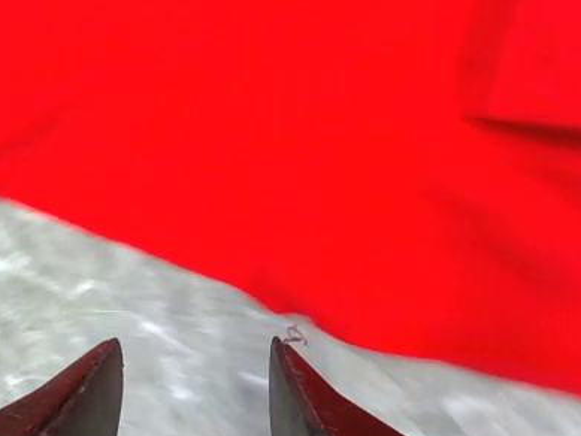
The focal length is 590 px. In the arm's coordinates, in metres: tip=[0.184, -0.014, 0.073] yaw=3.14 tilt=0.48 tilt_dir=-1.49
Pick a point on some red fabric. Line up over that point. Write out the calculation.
Red fabric: at (402, 135)
Going straight down, the gripper lands at: (209, 258)
Offset right in the picture ≈ 0.064 m
Offset up in the picture ≈ 0.045 m
Picture right, in the arm's axes = (cos(yaw), sin(yaw)) = (cos(3.14), sin(3.14)) = (-1.000, 0.002)
Picture up, in the arm's axes = (-sin(yaw), cos(yaw)) = (-0.002, -1.000)
Move = offset right * picture right + offset up * picture up = 0.064 * (-1.000, 0.002) + 0.045 * (-0.002, -1.000) = (-0.064, -0.045) m
Goal = tip + move = (0.184, -0.014) + (-0.064, -0.045) = (0.120, -0.059) m
Length of the move = sqrt((-0.064)^2 + (-0.045)^2) = 0.078 m
Lined up already (within 0.02 m)? 0.078 >= 0.02, so no
